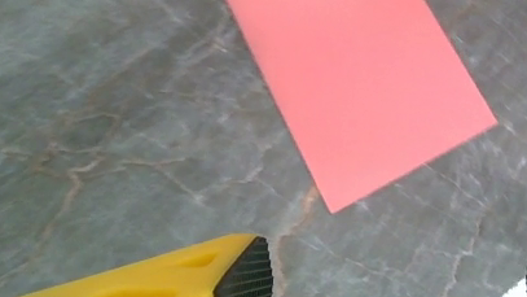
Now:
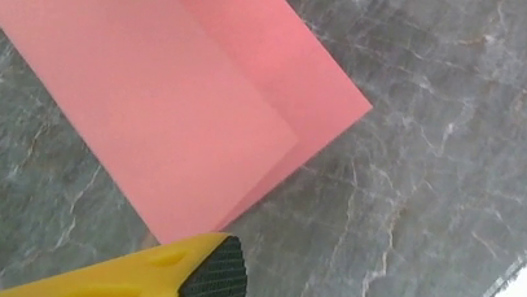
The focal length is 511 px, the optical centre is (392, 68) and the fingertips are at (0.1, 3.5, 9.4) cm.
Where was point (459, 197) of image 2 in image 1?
[524, 211]
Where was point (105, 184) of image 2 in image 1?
[288, 144]
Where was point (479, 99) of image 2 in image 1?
out of view
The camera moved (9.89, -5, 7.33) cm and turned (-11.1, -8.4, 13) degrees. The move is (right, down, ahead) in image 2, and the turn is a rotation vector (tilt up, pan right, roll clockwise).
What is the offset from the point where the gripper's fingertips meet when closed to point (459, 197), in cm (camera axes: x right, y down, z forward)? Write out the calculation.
Match in image 1: (524, 211)
Lens distortion: small
Without the rotation = (524, 211) rotated by (11.1, 8.4, -13) degrees = (621, 72)
Parallax in x = 621 - 459 = 162 px
Pixels from centre = 621 - 392 = 229 px
Depth = (focal length × move right - pixels from centre × move ahead) / parallax = (511 × 9.89 - 229 × 7.33) / 162 = (5053.79 - 1678.57) / 162 = 3375.22 / 162 = 20.8 cm
Right of the camera = (x - centre x) × depth / focal length = (459 - 392) × 20.8 / 511 = 2.7 cm
Down from the camera = (y - centre y) × depth / focal length = (197 - 68) × 20.8 / 511 = 5.3 cm
From the fingertips = (right, down, depth) - fingertips = (2.7, 5.3, 20.8) - (0.1, 3.5, 9.4) = (2.6, 1.8, 11.4) cm
Between the fingers? no
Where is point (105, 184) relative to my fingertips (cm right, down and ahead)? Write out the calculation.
Match in image 1: (288, 144)
Lens distortion: small
Without the rotation = (288, 144) rotated by (11.1, 8.4, -13) degrees = (373, 57)
Parallax in x = 373 - 105 = 268 px
Pixels from centre = 373 - 392 = -19 px
Depth = (focal length × move right - pixels from centre × move ahead) / parallax = (511 × 9.89 - (-19) × 7.33) / 268 = (5053.79 - (-139.27)) / 268 = 5193.06 / 268 = 19.4 cm
Right of the camera = (x - centre x) × depth / focal length = (105 - 392) × 19.4 / 511 = -10.9 cm
Down from the camera = (y - centre y) × depth / focal length = (184 - 68) × 19.4 / 511 = 4.4 cm
From the fingertips = (right, down, depth) - fingertips = (-10.9, 4.4, 19.4) - (0.1, 3.5, 9.4) = (-11.0, 0.9, 10.0) cm
Between the fingers? no
